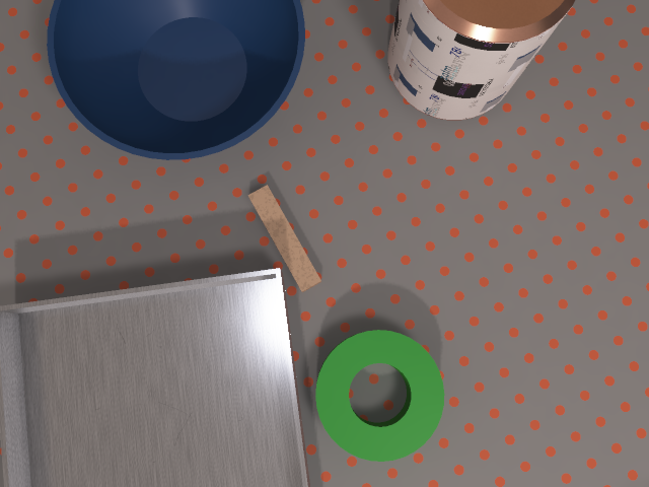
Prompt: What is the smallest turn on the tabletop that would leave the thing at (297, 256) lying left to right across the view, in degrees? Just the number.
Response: 61

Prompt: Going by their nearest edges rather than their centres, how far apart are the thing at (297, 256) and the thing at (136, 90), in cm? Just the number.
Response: 3.3

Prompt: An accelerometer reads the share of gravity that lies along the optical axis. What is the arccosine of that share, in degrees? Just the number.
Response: 8

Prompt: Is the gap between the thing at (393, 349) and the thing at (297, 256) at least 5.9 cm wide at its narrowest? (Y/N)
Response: N

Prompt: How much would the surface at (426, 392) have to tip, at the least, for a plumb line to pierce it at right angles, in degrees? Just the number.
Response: 0

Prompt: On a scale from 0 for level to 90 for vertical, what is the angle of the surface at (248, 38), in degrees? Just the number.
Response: 47

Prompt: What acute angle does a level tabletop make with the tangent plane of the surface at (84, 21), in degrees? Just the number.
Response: 57

